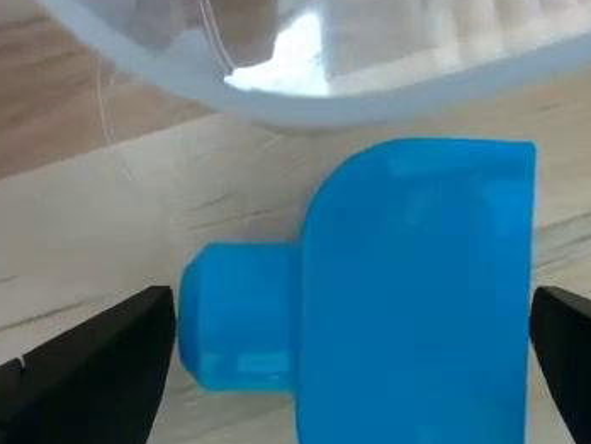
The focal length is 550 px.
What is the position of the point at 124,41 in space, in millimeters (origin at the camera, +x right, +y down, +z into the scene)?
(-35, -37, 115)

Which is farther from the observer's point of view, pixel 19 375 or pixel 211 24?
pixel 211 24

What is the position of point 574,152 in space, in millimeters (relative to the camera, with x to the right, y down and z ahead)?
(61, -15, 119)

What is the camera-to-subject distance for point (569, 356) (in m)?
0.09

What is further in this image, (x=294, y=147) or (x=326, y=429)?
(x=294, y=147)

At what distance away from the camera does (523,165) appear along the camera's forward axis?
85 millimetres

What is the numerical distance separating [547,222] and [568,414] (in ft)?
0.14

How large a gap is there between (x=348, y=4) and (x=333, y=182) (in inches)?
1.91

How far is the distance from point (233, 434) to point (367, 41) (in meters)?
0.09

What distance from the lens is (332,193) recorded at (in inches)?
3.44

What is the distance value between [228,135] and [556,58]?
0.240 feet

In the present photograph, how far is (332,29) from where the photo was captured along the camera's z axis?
0.12 m

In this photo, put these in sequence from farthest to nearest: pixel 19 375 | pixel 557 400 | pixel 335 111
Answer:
1. pixel 335 111
2. pixel 557 400
3. pixel 19 375

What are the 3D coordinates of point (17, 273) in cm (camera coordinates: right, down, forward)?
(-5.9, 1.1, 11.7)

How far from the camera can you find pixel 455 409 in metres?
0.09

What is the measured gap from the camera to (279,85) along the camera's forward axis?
116 mm

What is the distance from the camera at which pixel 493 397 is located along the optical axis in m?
0.09

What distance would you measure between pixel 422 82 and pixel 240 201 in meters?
0.05

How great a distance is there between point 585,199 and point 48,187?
0.380 ft

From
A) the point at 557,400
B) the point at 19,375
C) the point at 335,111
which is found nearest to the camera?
the point at 19,375

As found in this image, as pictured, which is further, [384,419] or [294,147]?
[294,147]

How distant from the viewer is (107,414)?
7.9cm

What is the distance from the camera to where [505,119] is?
11.8cm
